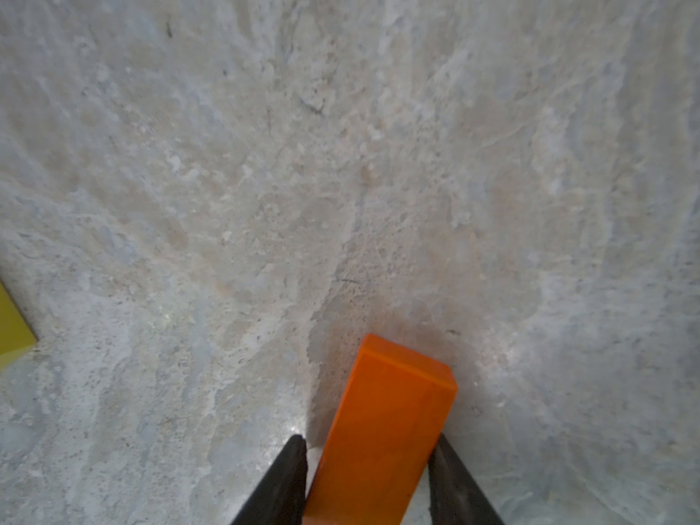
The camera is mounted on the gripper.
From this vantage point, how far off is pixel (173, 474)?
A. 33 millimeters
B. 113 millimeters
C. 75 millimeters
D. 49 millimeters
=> B
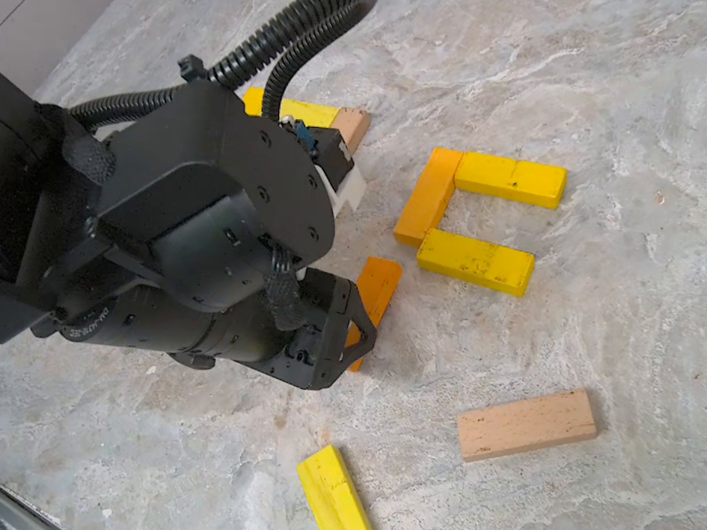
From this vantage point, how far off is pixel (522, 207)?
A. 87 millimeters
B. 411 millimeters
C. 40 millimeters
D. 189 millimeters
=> B
